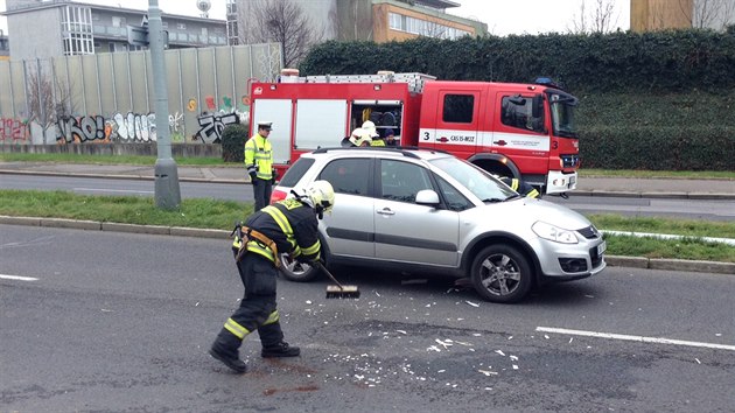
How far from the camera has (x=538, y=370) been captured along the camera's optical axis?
565cm

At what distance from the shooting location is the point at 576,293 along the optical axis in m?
8.07

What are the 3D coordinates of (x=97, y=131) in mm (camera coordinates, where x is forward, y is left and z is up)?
(37656, 13955, 3888)

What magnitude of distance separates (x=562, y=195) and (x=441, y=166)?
749 centimetres

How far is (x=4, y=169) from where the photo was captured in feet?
95.3

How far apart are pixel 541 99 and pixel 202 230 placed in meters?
6.75

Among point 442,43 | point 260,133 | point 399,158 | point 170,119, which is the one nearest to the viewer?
point 399,158

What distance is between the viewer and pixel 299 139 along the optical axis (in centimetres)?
1580

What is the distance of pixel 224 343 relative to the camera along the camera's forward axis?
559cm

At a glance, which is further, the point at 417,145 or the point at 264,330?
the point at 417,145

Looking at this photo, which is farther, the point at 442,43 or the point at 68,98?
the point at 68,98

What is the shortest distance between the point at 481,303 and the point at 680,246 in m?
3.63

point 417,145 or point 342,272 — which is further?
point 417,145

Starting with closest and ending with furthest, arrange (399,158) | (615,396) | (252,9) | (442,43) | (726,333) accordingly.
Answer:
(615,396)
(726,333)
(399,158)
(442,43)
(252,9)

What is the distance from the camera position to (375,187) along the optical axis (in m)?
8.38

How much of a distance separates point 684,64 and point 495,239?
2112 cm

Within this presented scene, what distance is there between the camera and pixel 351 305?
7.70 meters

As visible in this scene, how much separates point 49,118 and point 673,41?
30469 millimetres

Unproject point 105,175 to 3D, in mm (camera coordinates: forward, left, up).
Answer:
(25953, 9327, 1101)

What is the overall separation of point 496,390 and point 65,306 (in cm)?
485

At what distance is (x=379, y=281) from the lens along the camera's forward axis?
8727mm

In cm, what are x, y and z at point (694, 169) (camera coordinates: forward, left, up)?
(2295, -1031, 116)

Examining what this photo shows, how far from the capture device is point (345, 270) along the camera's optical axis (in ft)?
30.4
